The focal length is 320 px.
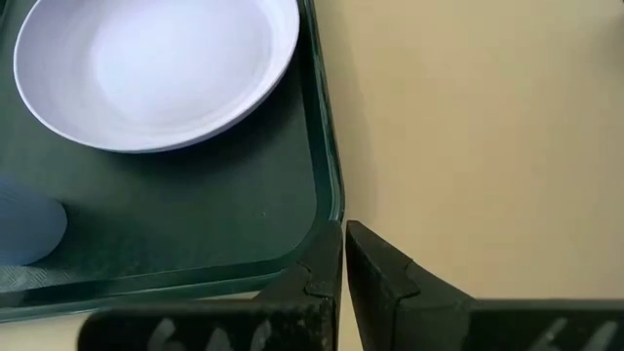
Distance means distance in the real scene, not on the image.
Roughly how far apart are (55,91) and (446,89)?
35.5 cm

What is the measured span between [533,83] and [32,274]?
1.559 ft

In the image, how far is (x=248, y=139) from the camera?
0.283m

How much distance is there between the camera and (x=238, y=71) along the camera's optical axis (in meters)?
0.298

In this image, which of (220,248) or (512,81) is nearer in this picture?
(220,248)

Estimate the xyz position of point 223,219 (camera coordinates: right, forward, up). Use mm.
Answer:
(-74, 258, -34)

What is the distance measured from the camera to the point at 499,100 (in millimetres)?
305

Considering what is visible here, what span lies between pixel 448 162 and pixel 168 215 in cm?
24.5

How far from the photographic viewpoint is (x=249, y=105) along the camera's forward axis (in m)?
0.254

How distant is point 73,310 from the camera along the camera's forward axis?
0.763ft

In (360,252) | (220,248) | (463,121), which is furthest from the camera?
(463,121)

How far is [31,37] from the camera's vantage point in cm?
27.0

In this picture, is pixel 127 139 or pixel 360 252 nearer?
pixel 360 252

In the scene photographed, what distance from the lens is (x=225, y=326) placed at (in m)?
0.035

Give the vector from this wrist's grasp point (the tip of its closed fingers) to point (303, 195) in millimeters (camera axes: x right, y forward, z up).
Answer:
(-19, 155, 5)

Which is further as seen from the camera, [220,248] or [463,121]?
[463,121]

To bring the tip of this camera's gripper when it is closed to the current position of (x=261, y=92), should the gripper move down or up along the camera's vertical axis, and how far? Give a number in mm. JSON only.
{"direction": "up", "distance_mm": 93}

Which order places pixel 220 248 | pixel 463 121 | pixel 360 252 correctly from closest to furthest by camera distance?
pixel 360 252
pixel 220 248
pixel 463 121

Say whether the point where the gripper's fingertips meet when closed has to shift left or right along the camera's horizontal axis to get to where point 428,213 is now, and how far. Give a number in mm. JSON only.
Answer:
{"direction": "right", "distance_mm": 85}

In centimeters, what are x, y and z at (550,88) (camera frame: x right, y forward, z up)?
(23.5, 31.1, 9.0)

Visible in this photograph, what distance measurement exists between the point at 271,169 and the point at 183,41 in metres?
0.162

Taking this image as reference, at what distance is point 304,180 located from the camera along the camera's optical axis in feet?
0.883

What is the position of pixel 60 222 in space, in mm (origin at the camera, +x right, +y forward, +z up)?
(-204, 251, -36)

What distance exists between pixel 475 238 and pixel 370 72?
0.594ft

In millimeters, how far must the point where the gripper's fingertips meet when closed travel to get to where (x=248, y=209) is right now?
165

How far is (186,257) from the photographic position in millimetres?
246

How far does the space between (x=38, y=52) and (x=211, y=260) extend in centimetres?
23.7
